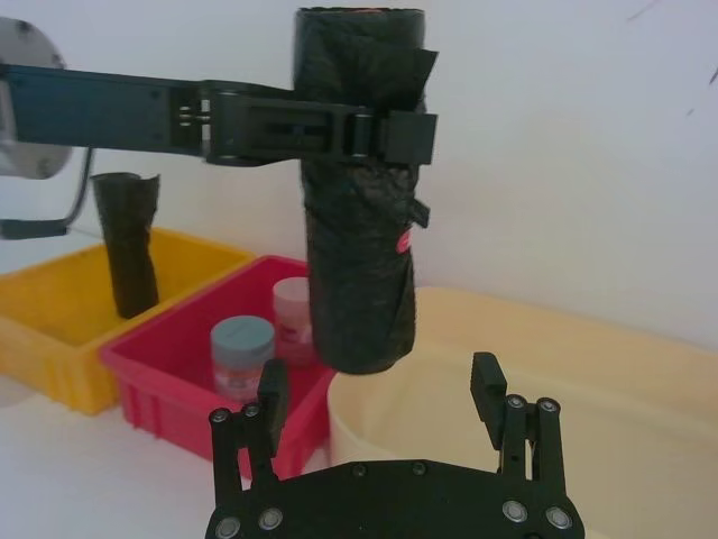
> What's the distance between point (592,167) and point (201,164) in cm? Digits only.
46.1
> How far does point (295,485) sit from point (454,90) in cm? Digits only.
42.0
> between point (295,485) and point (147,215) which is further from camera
point (147,215)
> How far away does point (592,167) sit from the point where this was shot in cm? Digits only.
41.9
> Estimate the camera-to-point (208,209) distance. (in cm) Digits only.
59.9
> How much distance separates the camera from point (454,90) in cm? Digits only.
44.0
